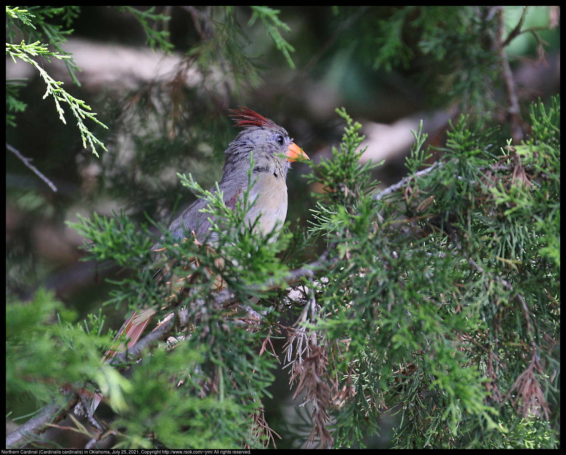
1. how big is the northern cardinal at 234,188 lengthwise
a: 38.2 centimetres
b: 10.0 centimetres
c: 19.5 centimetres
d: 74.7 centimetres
c
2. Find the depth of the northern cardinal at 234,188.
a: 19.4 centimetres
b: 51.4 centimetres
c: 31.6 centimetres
c
